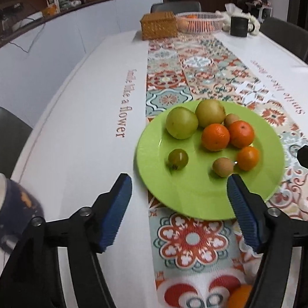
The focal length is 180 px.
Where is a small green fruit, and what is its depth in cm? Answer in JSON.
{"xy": [178, 159], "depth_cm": 23.2}
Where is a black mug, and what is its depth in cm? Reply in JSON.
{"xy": [239, 25], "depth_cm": 67.4}
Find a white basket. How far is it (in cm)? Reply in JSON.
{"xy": [199, 22], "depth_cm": 69.0}
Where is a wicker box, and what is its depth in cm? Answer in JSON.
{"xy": [159, 25], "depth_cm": 66.5}
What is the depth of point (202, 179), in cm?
23.0
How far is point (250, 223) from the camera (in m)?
0.074
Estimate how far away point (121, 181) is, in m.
0.110
